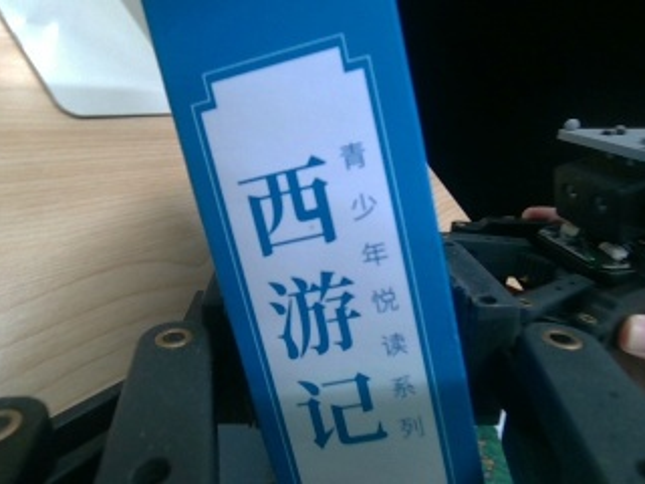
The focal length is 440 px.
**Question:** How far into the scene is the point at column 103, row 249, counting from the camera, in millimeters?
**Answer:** about 181 mm

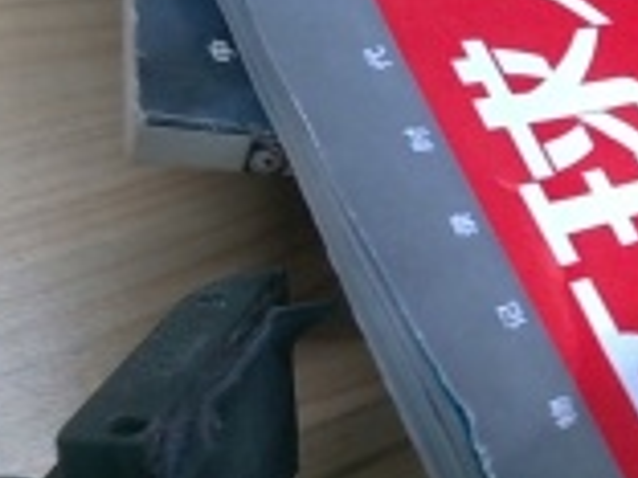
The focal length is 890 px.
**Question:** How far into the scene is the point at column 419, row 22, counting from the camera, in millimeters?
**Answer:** about 109 mm

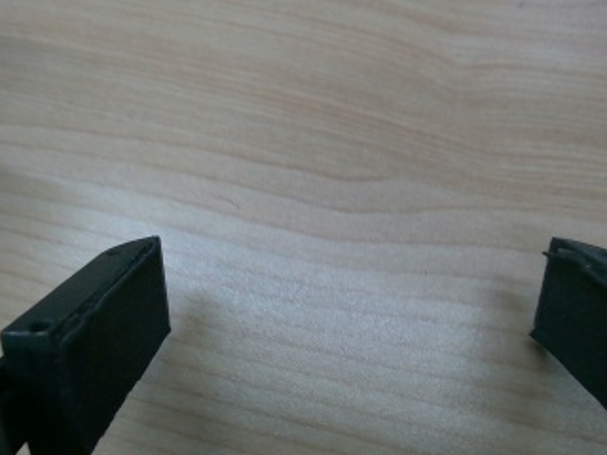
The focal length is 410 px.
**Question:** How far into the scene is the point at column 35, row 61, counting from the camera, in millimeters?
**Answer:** about 141 mm

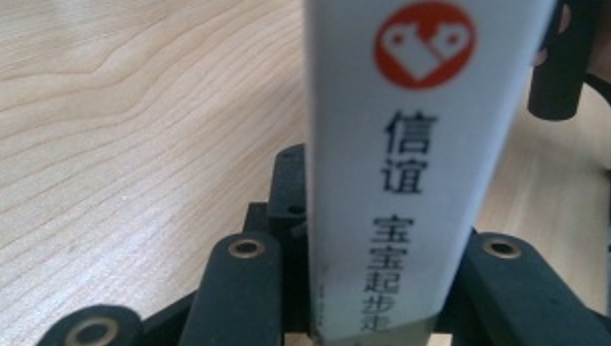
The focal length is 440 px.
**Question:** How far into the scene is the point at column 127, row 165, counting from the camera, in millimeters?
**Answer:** about 163 mm

